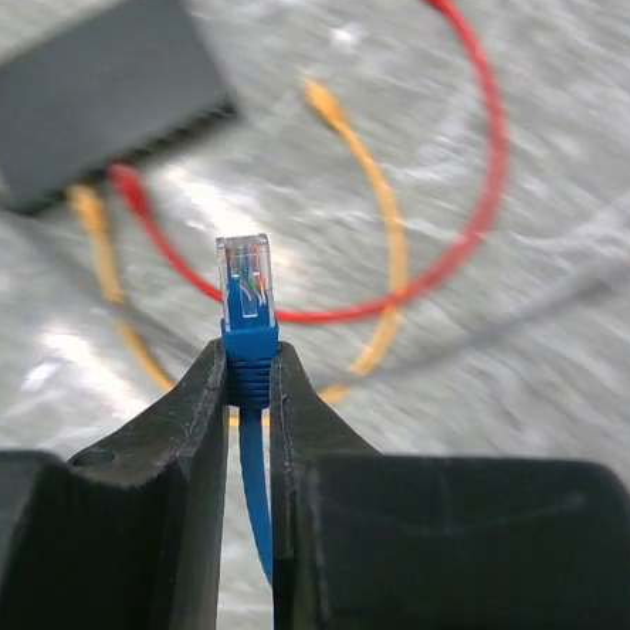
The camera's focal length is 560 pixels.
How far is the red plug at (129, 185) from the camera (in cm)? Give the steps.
Real size: about 3.6 cm
Opposite edges: (113, 163), (148, 209)
Size in the image = sqrt((148 - 113)^2 + (209 - 163)^2) = 58 px
Depth = focal length * real size / size in the image = 560 * 3.6 / 58 = 34.8 cm
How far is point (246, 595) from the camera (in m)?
0.33
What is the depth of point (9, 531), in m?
0.03
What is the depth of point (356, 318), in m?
0.35
